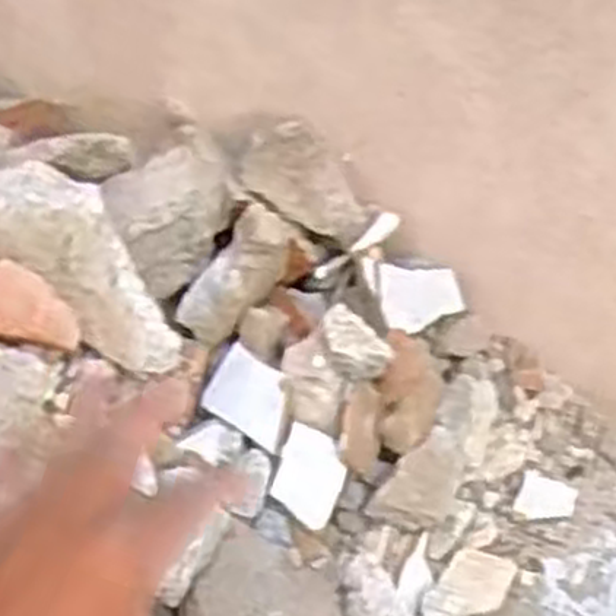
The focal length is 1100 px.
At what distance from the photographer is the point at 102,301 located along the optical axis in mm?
626

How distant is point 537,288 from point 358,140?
0.505ft

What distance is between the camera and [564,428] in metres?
0.791

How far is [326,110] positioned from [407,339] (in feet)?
0.508

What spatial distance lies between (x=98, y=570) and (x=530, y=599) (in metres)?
0.401

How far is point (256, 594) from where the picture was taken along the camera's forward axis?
601 mm

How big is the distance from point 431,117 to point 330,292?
12.7cm

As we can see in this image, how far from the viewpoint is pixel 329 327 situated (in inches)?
26.63

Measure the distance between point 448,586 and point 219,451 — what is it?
17.2 cm

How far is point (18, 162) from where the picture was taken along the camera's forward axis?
641 mm

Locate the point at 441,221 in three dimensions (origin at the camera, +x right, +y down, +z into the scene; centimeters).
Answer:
(8.5, -5.4, 74.7)

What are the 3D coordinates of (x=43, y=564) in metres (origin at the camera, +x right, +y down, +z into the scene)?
(-0.101, 0.098, 0.405)

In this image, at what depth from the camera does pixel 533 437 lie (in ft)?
2.557

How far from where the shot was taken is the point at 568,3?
0.606m

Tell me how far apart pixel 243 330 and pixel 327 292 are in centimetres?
7.0

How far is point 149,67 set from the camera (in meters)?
0.750

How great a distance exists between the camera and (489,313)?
0.778 meters

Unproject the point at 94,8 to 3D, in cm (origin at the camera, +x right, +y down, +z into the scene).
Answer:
(-14.2, -19.5, 74.1)
